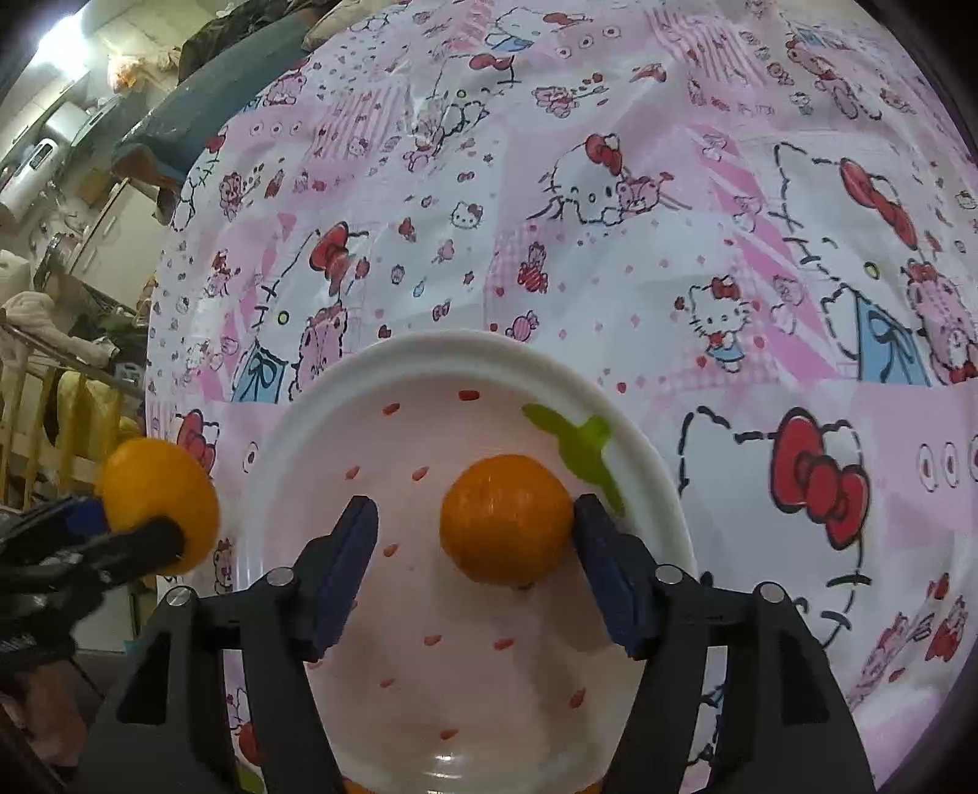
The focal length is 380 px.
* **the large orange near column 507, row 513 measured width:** 0.042 m
